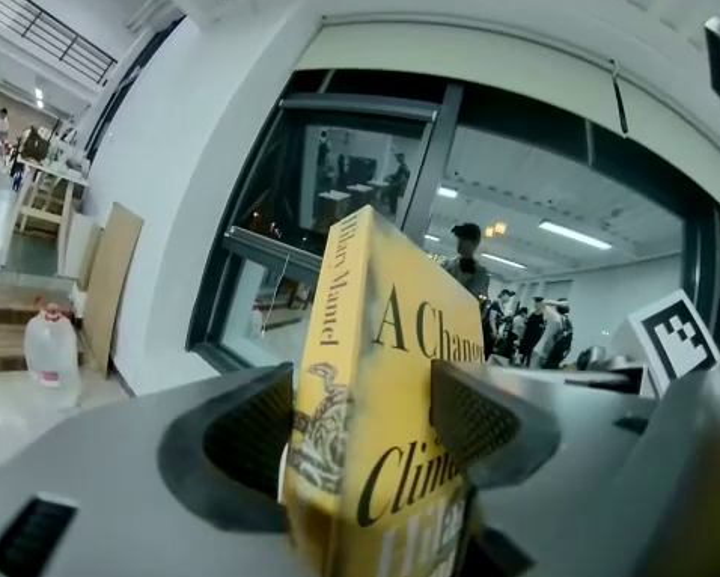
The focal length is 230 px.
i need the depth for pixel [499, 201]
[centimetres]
Approx. 268.1 centimetres
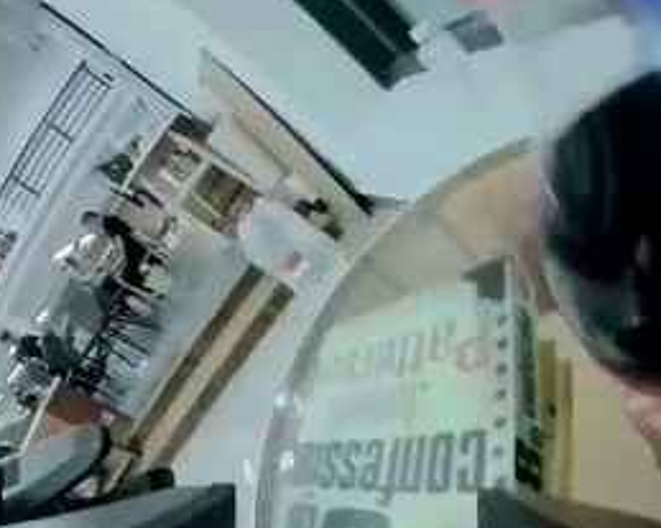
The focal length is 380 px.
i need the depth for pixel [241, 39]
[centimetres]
Approx. 105.9 centimetres
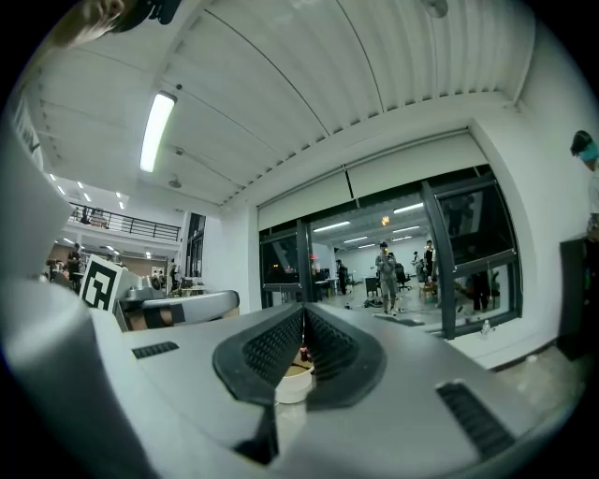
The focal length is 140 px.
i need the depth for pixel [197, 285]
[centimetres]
Approx. 230.5 centimetres
